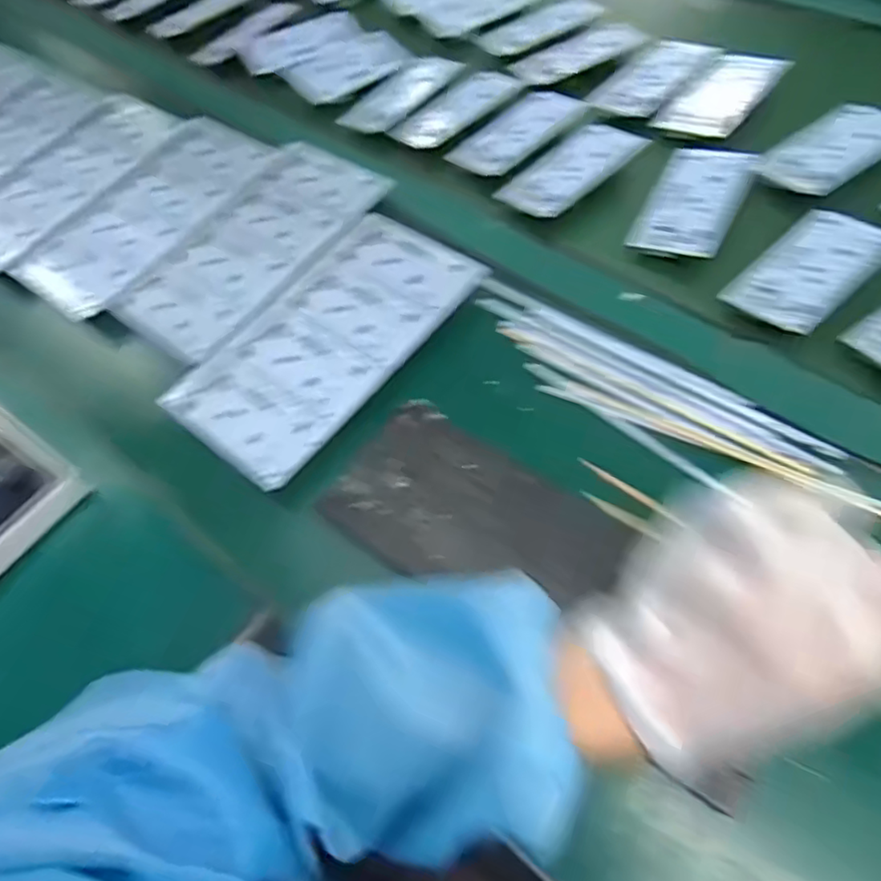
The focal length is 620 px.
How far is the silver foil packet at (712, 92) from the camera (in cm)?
54.0
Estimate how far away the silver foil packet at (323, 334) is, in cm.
46.2
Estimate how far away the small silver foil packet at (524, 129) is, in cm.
55.5
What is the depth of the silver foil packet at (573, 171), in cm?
52.0
